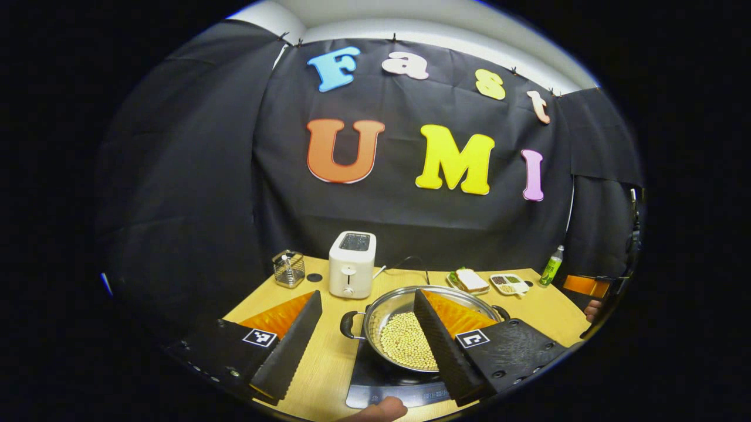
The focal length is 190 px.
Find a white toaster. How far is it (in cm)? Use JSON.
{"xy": [353, 248], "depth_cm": 52.6}
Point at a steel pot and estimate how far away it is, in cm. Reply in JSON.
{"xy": [395, 303], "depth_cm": 35.9}
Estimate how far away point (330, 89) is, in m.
0.646
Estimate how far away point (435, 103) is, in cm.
66.2
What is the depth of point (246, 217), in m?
0.636
